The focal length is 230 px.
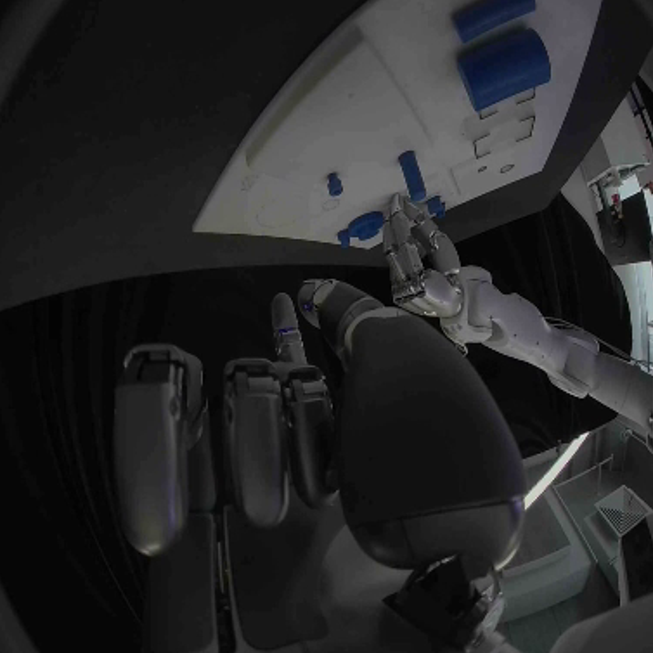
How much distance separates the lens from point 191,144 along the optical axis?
13.3 centimetres

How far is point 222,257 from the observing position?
0.315 m

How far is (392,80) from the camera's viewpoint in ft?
0.364

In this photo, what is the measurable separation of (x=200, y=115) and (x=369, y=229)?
0.283 meters

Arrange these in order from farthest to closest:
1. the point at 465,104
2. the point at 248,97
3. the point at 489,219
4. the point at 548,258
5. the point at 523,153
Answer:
1. the point at 548,258
2. the point at 489,219
3. the point at 523,153
4. the point at 465,104
5. the point at 248,97

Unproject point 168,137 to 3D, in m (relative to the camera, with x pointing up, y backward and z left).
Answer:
(0.101, -0.118, 0.106)

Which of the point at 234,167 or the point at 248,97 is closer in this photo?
the point at 248,97

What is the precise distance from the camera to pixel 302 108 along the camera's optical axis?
0.384 feet

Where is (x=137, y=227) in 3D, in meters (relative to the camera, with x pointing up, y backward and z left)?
(0.078, -0.179, 0.184)

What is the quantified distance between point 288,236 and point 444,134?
0.224 m

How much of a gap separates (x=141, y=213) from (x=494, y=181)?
464 mm

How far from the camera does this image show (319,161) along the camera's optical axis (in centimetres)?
17.2

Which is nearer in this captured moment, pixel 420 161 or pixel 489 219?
pixel 420 161

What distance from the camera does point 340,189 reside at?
0.194 m

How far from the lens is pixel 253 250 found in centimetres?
33.4

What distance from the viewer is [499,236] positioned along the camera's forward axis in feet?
3.223

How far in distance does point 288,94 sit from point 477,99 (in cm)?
11.9

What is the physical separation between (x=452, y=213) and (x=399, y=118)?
14.70 inches

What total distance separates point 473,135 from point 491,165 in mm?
111

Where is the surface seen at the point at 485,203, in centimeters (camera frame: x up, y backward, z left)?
(21.8, -40.8, -33.9)

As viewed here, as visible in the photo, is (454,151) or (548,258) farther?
(548,258)

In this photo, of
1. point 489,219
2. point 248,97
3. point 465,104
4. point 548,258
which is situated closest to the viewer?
point 248,97

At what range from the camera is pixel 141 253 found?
8.46 inches
